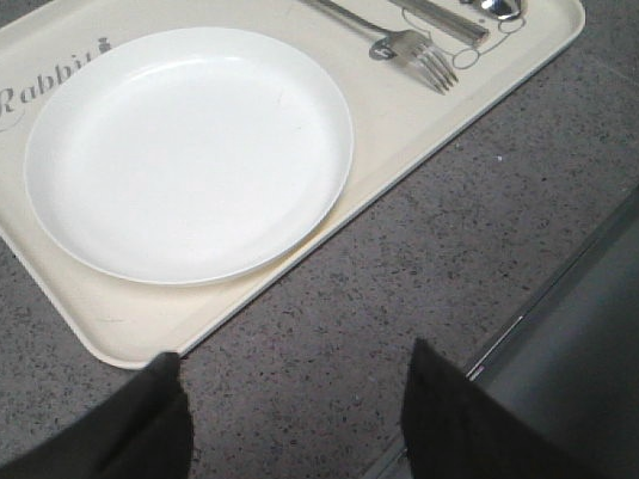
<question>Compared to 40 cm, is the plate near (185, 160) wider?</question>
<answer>No</answer>
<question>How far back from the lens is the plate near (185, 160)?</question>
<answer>Roughly 0.347 m</answer>
